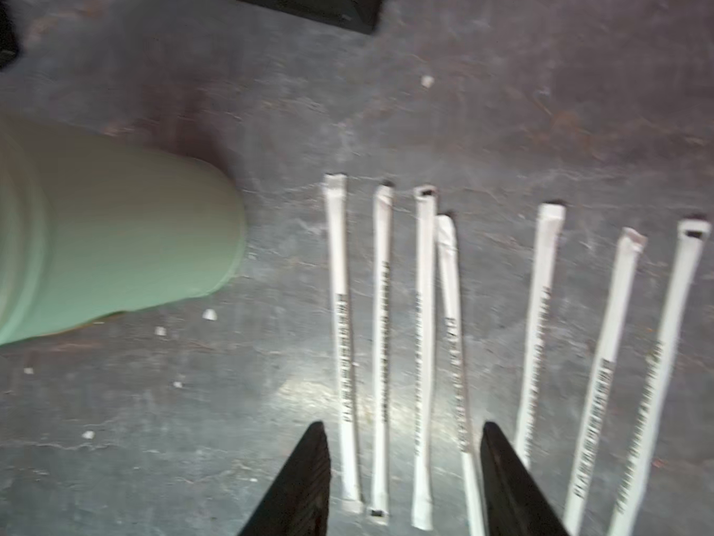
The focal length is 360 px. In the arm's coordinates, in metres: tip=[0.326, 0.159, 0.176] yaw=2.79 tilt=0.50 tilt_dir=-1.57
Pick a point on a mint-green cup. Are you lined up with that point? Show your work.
Mint-green cup: pixel (101, 226)
Where the gripper would land: (451, 322)
Gap right in the image ~ -0.157 m
Gap up in the image ~ 0.057 m
Image right, in the arm's axes = (cos(yaw), sin(yaw)) = (cos(2.79), sin(2.79)) = (-0.939, 0.344)
Image up, in the arm's axes = (-sin(yaw), cos(yaw)) = (-0.344, -0.939)
Move = gap right * image right + gap up * image up = -0.157 * (-0.939, 0.344) + 0.057 * (-0.344, -0.939) = (0.128, -0.108) m
New position = tip + move = (0.326, 0.159) + (0.128, -0.108) = (0.454, 0.051) m
Distance to move = sqrt(0.128**2 + (-0.108)**2) = 0.167 m
Lined up (within 0.02 m)? 0.167 >= 0.02, so no
